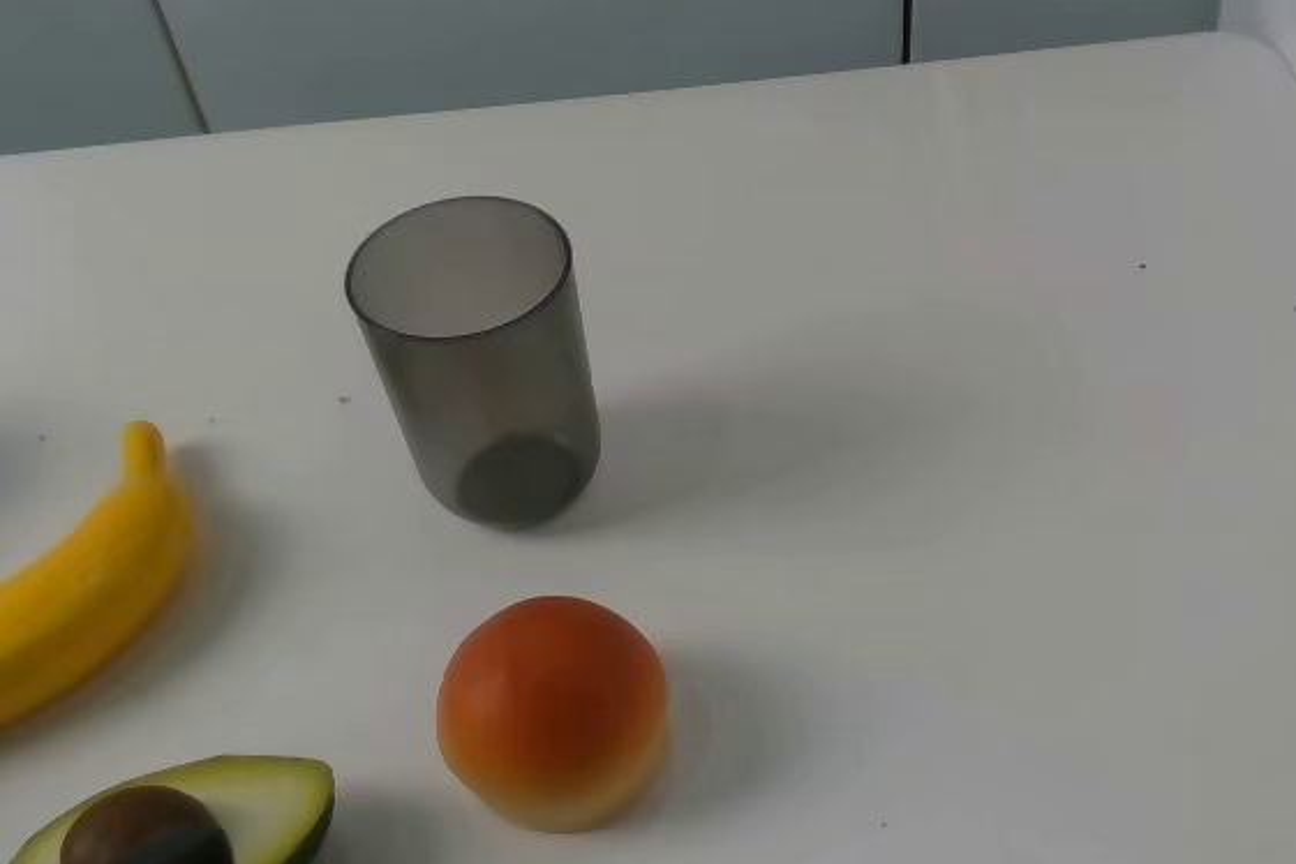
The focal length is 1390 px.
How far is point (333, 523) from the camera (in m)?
0.491
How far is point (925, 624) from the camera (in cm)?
44.8
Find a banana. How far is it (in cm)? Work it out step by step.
Pixel: (88, 594)
Endpoints: (50, 553), (144, 628)
Size in pixels = sqrt((144 - 50)^2 + (628 - 553)^2) = 120 px
Actual size ≈ 3.7 cm
Distance from the camera = focal length * actual size / size in pixels = 1390 * 3.7 / 120 = 42.9 cm
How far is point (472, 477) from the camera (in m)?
0.460
